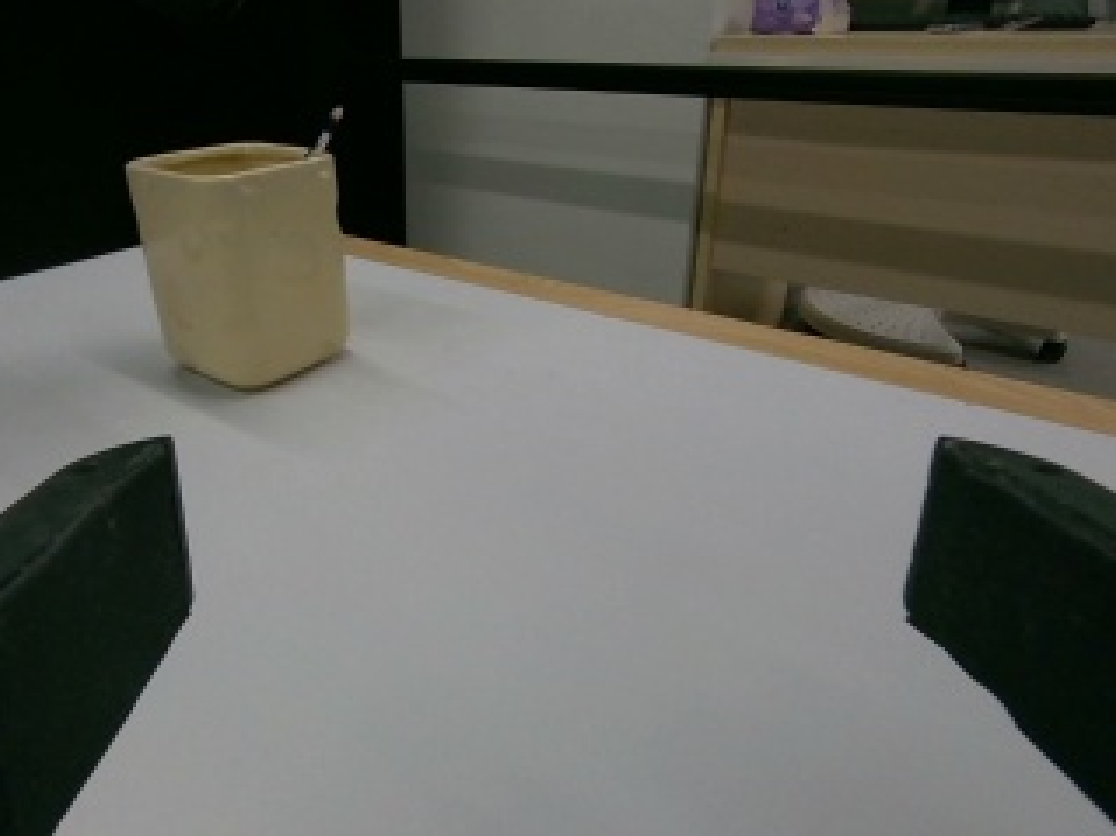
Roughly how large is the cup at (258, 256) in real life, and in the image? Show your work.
Real size ≈ 13.5 cm
Opposite edges: (233, 145), (287, 380)
Size in pixels = √((287 - 233)² + (380 - 145)²) = 241 px
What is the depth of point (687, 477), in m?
0.315
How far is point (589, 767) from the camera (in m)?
0.196
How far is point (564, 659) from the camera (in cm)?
22.9
